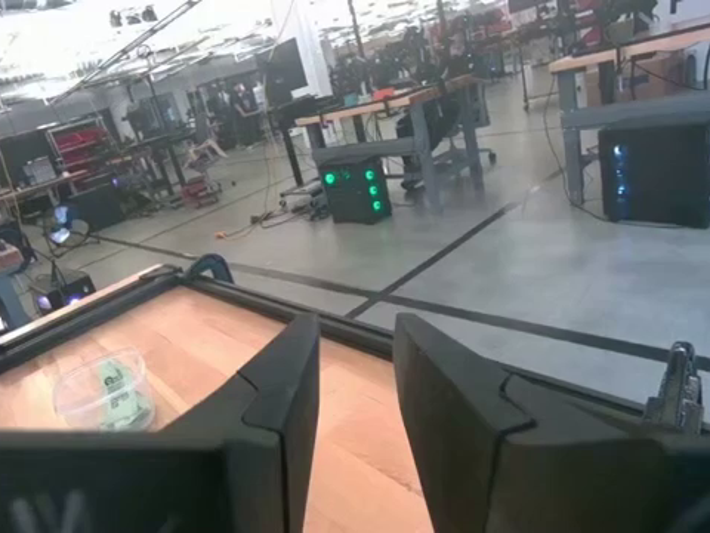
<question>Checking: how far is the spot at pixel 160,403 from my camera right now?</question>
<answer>1.5 ft</answer>
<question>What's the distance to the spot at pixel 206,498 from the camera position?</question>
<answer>0.1 ft</answer>
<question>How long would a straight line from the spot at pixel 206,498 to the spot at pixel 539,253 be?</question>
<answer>8.8 ft</answer>
